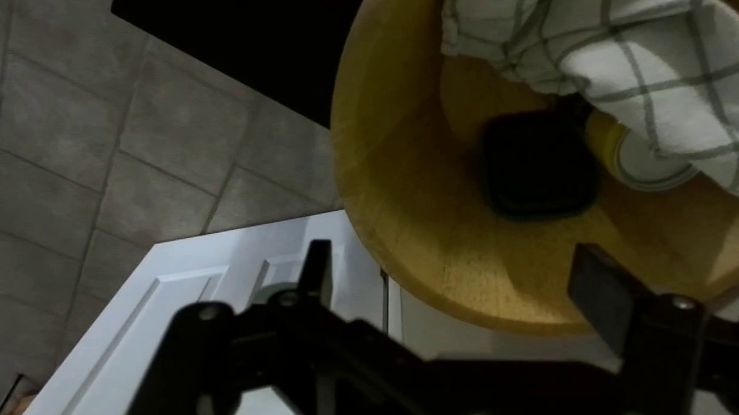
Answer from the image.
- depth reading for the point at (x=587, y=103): 1.0 ft
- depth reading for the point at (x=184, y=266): 4.2 ft
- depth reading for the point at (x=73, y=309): 5.2 ft
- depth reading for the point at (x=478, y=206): 1.2 ft
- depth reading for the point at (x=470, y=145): 1.3 ft
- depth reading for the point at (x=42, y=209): 4.5 ft
